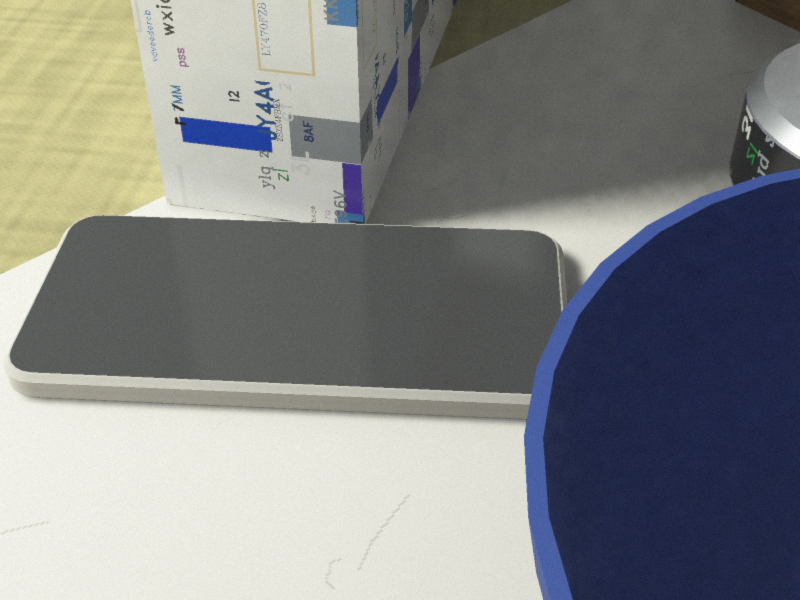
[request] 20 inches — is the point at [699, 232] closer than that to the camera? Write 1 for yes and 0 for no.
[reply] 1
[request] Work out how far the phone near [292, 316] is from the camera's viewpoint. Measure in inches. Just the number.
[reply] 11.0
[request] What's the depth of the point at [324, 231] in this frame (inches)? Just the number.
[reply] 12.1
[request] Is the point at [338, 291] at less than 24 inches from the camera? Write 1 for yes and 0 for no.
[reply] 1
[request] which is nearer, the point at [771, 62] or the point at [152, 589]
[reply] point at [152, 589]
[request] Need to know the nearer one: the point at [453, 28] or the point at [559, 582].
[reply] point at [559, 582]
[request] What is the direct line distance between the point at [699, 232] and the phone near [292, 316] (inches)? Just the number.
[reply] 4.3
